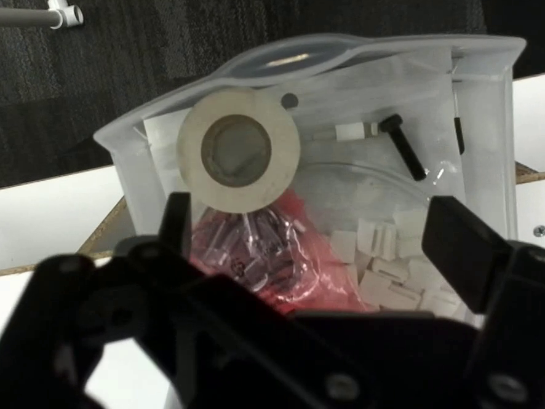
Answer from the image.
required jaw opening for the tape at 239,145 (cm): 5.3
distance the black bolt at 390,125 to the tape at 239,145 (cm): 6.8
